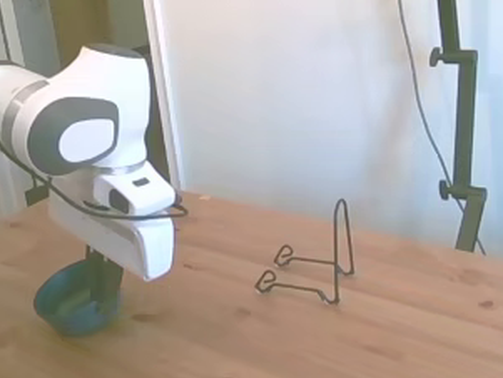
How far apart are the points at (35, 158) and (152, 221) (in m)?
0.157
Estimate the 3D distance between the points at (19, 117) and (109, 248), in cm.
21.4
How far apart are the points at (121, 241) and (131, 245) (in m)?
0.018
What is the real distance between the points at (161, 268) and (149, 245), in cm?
3.8
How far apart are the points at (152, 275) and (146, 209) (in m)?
0.078
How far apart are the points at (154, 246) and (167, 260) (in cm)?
3.1
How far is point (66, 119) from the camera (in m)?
0.655
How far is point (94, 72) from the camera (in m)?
0.702
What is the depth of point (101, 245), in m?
0.796
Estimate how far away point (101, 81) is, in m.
0.702
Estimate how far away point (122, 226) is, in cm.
76.4
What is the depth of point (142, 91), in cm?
73.8
